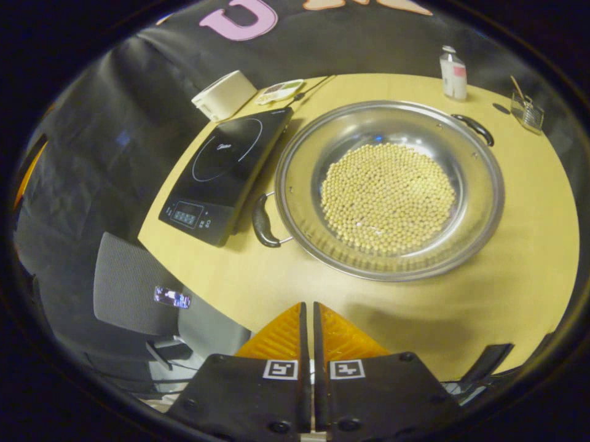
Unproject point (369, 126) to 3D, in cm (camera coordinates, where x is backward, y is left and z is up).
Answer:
(-27.1, -11.7, 17.5)

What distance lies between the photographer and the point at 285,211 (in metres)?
0.236

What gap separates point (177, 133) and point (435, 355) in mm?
1061

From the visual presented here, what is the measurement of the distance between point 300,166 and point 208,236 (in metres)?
0.184

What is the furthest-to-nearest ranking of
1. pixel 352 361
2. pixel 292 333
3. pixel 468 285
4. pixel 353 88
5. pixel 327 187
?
pixel 353 88, pixel 327 187, pixel 468 285, pixel 292 333, pixel 352 361

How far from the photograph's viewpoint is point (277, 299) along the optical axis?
0.831 ft

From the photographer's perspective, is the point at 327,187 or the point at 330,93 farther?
the point at 330,93

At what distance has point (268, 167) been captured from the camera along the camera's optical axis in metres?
0.372

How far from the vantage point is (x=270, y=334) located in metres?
0.096

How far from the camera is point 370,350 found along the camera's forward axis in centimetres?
7.5

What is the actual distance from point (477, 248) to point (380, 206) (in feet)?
0.454

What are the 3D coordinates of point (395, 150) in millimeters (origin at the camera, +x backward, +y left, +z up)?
(-259, -153, 125)

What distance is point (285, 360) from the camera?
0.213 feet

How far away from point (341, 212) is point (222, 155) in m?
0.296

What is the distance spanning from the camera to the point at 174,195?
0.381 metres

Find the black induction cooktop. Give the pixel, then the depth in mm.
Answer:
[224, 172], 348 mm

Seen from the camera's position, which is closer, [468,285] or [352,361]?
[352,361]

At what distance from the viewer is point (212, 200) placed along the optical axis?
318mm

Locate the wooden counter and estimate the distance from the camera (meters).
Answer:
(405, 319), 0.175 meters
